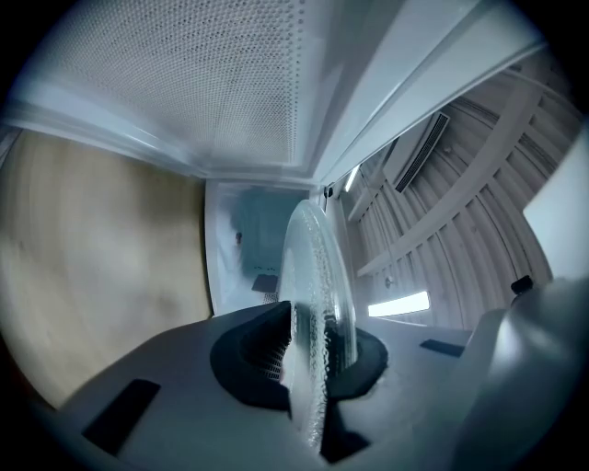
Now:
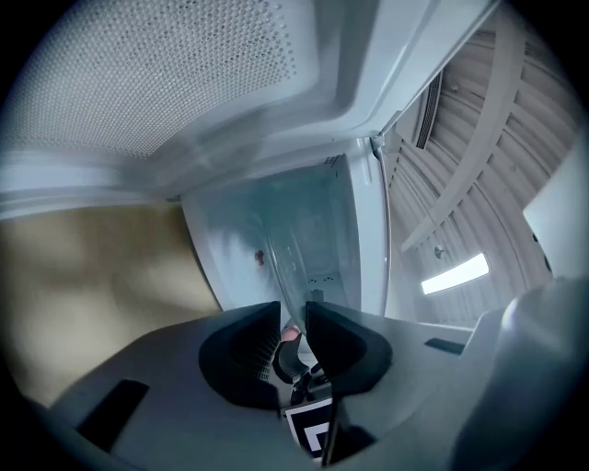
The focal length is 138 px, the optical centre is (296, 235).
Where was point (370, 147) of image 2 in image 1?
[323, 191]
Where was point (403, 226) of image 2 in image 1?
[364, 254]
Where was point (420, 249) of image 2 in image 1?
[374, 277]
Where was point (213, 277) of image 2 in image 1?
[210, 238]
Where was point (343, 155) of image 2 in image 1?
[308, 191]
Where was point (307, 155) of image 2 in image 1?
[290, 186]
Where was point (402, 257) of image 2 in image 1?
[357, 280]
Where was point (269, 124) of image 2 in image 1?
[277, 172]
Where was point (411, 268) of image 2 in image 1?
[362, 291]
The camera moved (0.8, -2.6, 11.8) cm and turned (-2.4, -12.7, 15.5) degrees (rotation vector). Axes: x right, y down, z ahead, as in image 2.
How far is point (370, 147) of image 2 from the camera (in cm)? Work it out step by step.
In image 1: (323, 191)
Lens distortion: too large to triangulate
Depth ≈ 10.9 cm
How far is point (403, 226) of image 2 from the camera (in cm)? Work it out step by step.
In image 1: (364, 254)
Lens distortion: too large to triangulate
Depth ≈ 289.0 cm
